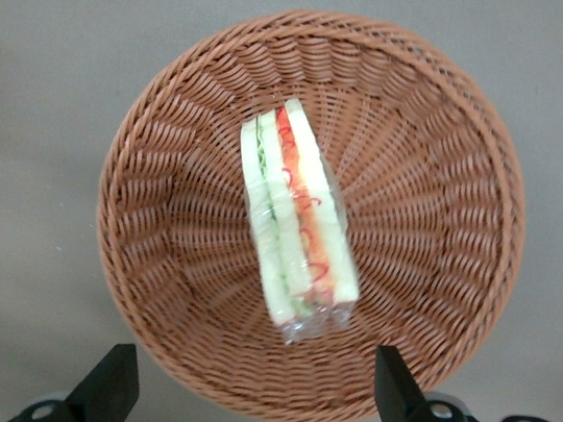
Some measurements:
Input: For the basket seen at (422, 175) to end up at the sandwich, does it shift right or left?
Output: left
Input: To steer the gripper toward the sandwich, which vertical direction in the image is correct?
Output: up
